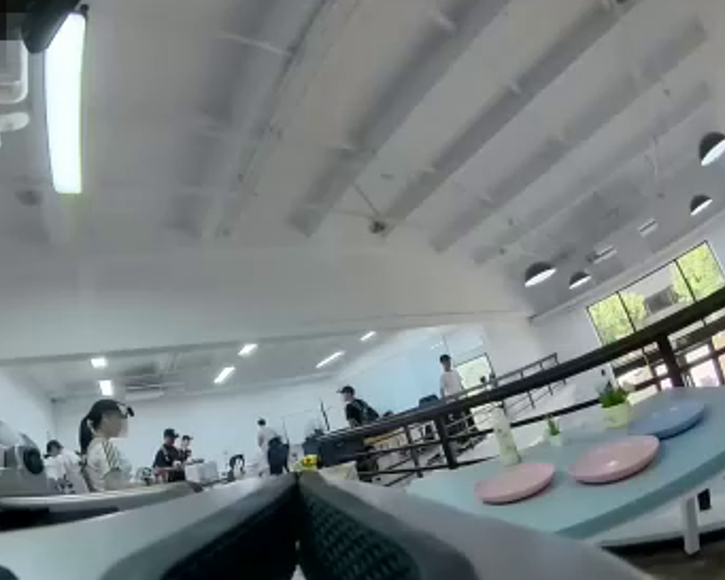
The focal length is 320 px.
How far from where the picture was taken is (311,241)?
4.26m

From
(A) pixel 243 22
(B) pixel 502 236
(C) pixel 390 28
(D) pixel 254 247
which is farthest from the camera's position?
(B) pixel 502 236

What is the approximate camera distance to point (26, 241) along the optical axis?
208.4 centimetres

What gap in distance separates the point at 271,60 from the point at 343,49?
2.279 ft

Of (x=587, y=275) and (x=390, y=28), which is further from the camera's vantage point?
(x=587, y=275)

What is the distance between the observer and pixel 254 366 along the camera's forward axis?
5908 mm

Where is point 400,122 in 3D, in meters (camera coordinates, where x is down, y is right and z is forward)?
(-1.610, 0.401, 2.983)

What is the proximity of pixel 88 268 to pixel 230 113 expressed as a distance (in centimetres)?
195.8

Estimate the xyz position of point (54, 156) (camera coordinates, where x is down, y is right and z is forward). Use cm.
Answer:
(-82.8, -170.5, 127.4)

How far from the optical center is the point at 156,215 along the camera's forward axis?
2833 millimetres

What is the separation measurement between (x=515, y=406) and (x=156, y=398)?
273.43 inches

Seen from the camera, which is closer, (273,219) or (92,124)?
(92,124)

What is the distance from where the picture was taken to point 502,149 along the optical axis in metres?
4.31

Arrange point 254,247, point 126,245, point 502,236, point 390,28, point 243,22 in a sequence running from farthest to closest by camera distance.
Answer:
1. point 502,236
2. point 254,247
3. point 126,245
4. point 390,28
5. point 243,22

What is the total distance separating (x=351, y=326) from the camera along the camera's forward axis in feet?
13.09

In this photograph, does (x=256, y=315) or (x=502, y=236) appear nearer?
(x=256, y=315)

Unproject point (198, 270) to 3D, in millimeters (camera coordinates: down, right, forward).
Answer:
(-222, -1689, 3069)

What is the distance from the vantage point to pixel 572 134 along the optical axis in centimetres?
427.9

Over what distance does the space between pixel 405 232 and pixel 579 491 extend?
5.10m

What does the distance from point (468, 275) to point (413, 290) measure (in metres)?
1.87

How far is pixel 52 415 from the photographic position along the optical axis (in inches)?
166.36

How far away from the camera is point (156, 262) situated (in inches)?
111.18

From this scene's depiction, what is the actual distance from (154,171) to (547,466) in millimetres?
3251
